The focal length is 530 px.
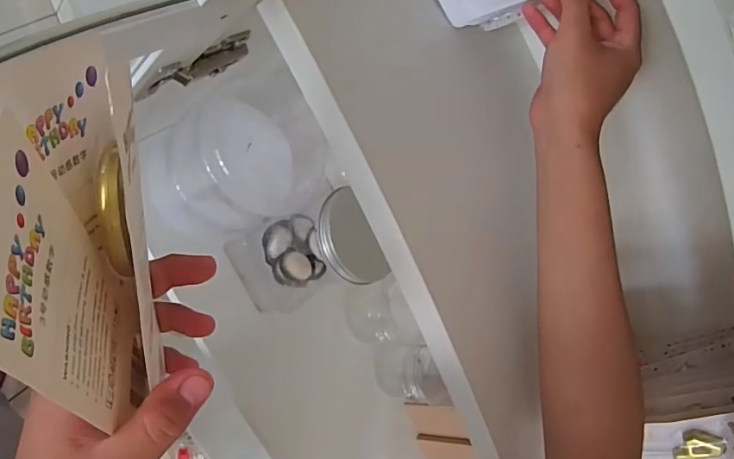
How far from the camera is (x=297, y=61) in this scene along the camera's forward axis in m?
0.274

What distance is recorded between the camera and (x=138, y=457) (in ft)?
0.522

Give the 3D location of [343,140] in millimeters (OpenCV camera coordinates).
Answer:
(-12, -47, 279)

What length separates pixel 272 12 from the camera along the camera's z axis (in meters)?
0.268

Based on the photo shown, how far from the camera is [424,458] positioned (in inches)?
28.59

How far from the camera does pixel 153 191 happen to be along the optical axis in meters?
0.521

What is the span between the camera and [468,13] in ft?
1.172

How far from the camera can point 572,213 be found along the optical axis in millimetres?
291

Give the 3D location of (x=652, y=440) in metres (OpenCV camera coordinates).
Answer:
(0.245, 0.167, 0.374)

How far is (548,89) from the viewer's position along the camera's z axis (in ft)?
0.976

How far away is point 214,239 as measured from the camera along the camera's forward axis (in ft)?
1.844
